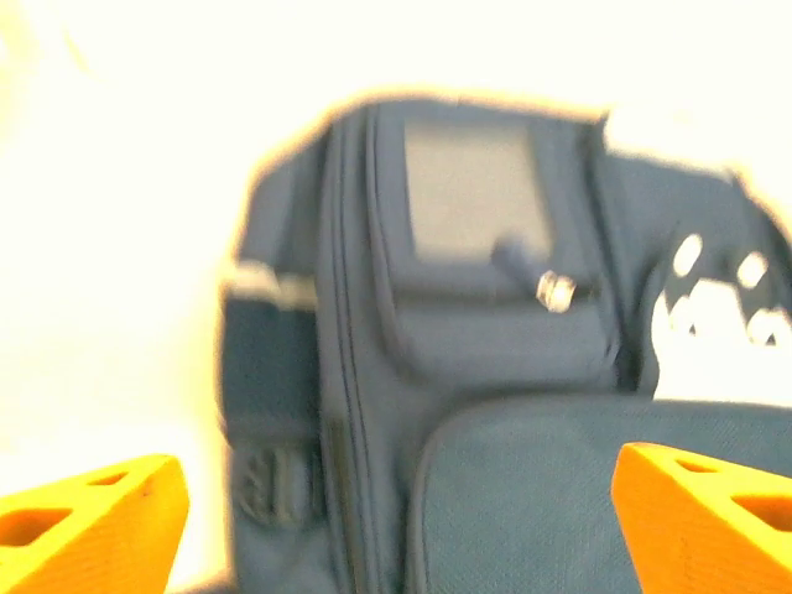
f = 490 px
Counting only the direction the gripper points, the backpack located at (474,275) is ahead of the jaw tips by 15.0 cm.
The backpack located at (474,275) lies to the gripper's right.
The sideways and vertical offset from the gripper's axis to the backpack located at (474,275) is 3.6 cm to the right and 2.3 cm down.
